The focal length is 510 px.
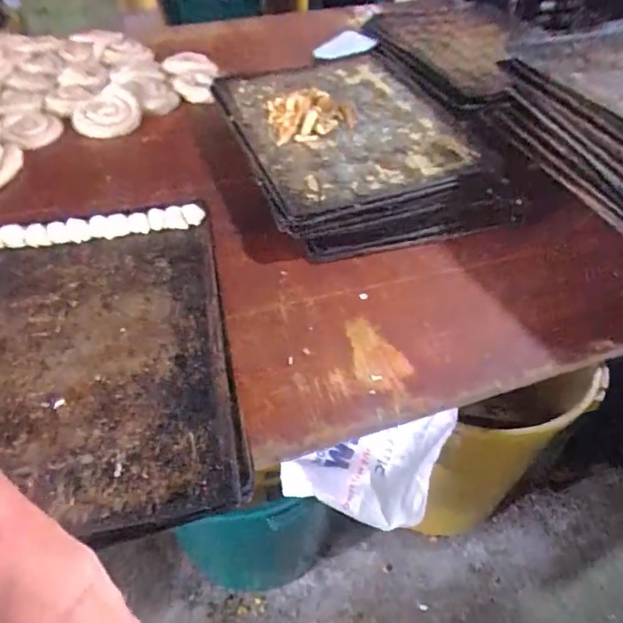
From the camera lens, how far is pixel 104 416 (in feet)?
1.619

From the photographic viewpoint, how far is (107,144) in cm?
94.5

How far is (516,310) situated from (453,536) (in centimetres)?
77.5

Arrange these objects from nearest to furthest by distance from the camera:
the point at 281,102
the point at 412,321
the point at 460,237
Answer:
the point at 412,321, the point at 460,237, the point at 281,102

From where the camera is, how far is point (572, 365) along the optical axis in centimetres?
58.3

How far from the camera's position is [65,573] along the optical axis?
0.789 feet

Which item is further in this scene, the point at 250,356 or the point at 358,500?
the point at 358,500

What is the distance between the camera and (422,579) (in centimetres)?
114.2

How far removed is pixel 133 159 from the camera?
93.1 cm

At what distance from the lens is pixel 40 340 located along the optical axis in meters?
0.565

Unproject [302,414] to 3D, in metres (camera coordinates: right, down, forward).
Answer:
(-0.009, 0.107, 0.528)

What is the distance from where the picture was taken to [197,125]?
954mm

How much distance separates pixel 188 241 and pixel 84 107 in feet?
1.541

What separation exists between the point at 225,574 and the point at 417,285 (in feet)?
2.756

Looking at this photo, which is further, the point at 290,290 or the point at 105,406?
the point at 290,290

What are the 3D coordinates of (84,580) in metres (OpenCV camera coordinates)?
(-0.108, 0.129, 0.244)

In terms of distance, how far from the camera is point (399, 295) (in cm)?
64.0

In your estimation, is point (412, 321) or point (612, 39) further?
point (612, 39)

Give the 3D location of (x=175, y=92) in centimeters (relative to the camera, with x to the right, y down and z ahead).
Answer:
(-26.9, -43.4, 100.7)

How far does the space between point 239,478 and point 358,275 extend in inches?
12.45

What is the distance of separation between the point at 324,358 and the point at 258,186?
0.309m

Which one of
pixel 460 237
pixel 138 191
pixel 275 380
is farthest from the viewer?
pixel 138 191

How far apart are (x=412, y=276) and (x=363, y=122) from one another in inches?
11.91
